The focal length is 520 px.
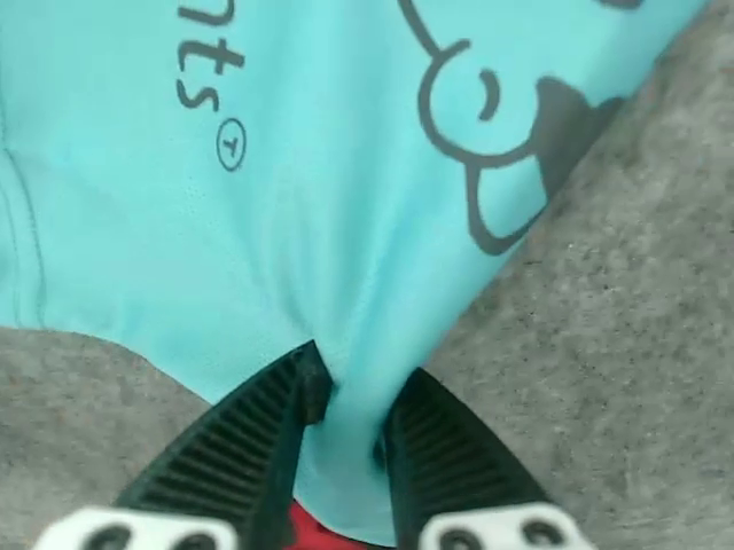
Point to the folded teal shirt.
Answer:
(322, 206)

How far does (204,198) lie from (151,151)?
2.0 centimetres

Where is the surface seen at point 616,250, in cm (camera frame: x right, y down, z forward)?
(7.2, -0.8, 15.7)

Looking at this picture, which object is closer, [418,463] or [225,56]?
[418,463]

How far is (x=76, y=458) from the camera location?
0.22 metres

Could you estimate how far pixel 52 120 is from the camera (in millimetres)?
149

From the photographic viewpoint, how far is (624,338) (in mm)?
170

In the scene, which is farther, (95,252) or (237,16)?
(95,252)

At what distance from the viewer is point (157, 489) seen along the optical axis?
0.08 metres

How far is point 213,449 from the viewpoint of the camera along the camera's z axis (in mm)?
92

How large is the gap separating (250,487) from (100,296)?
11.2cm

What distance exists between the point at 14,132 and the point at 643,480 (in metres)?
0.24

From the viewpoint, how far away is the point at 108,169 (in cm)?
15.3

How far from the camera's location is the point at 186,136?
0.479 ft

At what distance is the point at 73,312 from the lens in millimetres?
172

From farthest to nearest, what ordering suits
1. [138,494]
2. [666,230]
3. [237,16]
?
[666,230], [237,16], [138,494]

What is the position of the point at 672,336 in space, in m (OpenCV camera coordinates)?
(0.095, 0.020, 0.169)

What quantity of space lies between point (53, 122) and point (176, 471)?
4.58 inches
